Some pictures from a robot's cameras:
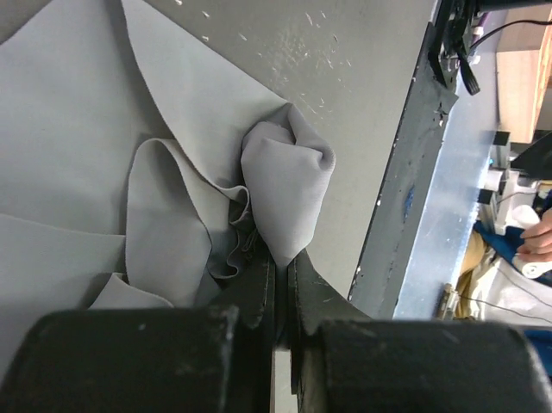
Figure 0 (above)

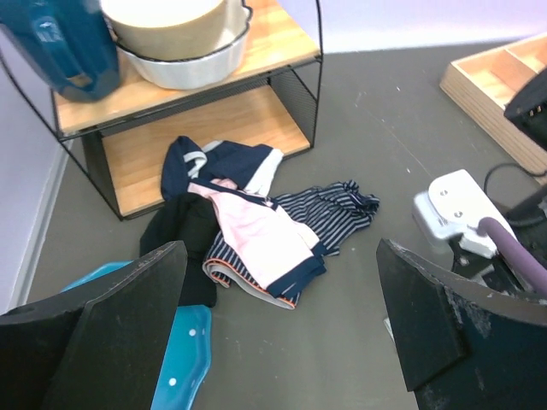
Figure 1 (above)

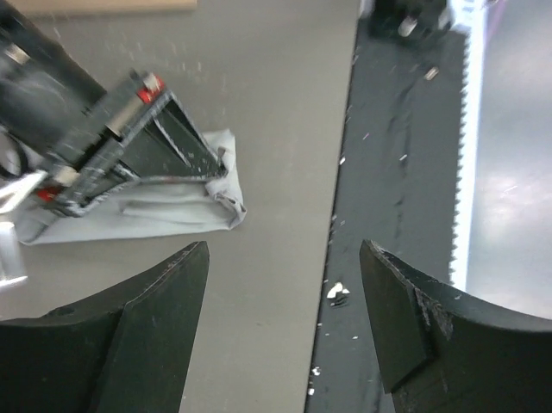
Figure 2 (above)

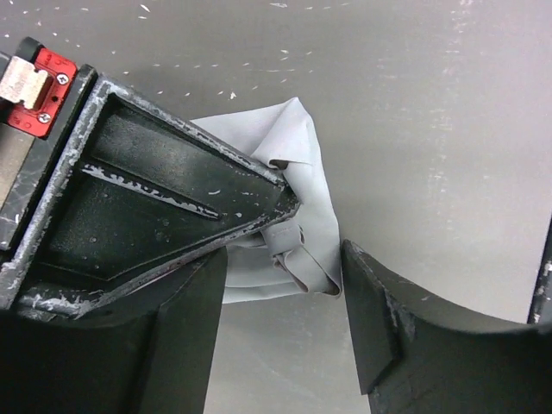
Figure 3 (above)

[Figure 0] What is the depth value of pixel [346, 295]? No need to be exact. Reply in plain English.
Somewhere near 10 in.

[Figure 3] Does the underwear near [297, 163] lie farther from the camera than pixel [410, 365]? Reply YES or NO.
YES

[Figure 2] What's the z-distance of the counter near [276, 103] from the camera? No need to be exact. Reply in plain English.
The counter near [276, 103] sits about 12 in away.

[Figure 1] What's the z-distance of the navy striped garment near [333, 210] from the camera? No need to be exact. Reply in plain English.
The navy striped garment near [333, 210] sits about 17 in away.

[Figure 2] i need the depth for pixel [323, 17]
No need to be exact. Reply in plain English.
Pixel [323, 17] sits about 13 in away.

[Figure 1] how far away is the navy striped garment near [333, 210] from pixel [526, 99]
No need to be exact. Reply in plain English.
Around 10 in.

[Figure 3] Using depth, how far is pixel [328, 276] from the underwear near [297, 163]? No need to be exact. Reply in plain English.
That's roughly 2 in.

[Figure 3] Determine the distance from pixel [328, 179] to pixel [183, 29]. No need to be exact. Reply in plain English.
Close to 4 in.

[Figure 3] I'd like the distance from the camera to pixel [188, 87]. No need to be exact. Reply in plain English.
6 in from the camera.

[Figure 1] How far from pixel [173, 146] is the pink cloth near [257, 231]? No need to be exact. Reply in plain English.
Best guess: 6 in.

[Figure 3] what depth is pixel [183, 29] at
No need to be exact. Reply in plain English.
Close to 6 in.

